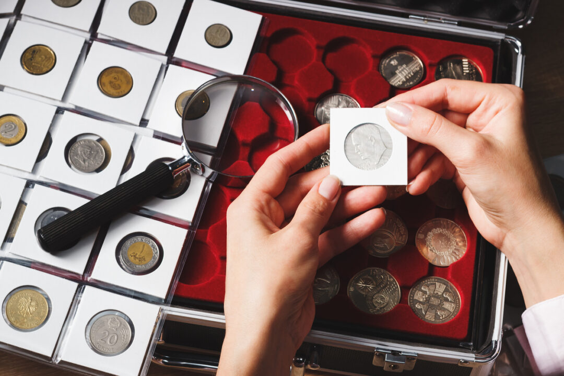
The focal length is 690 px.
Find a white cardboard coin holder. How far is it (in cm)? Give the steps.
Position in the image: (140, 281)
Endpoints: (92, 269), (181, 246)
Apparent size = sqrt((181 - 92)^2 + (269 - 246)^2) = 92 px
Physical size: about 6.0 cm
Depth = focal length * physical size / apparent size = 690 * 6.0 / 92 = 45.0 cm
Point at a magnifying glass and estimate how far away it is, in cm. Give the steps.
Position in the image: (206, 132)
Endpoints: (42, 247), (283, 96)
Apparent size = sqrt((283 - 42)^2 + (247 - 96)^2) = 284 px
Physical size: about 19.5 cm
Depth = focal length * physical size / apparent size = 690 * 19.5 / 284 = 47.4 cm
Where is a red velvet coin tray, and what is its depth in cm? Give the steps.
Position in the image: (360, 79)
Endpoints: (326, 23), (358, 323)
Apparent size = sqrt((358 - 326)^2 + (323 - 23)^2) = 302 px
Physical size: about 21.1 cm
Depth = focal length * physical size / apparent size = 690 * 21.1 / 302 = 48.2 cm
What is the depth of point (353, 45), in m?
0.495
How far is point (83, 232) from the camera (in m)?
0.443
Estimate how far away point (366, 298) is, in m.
0.452
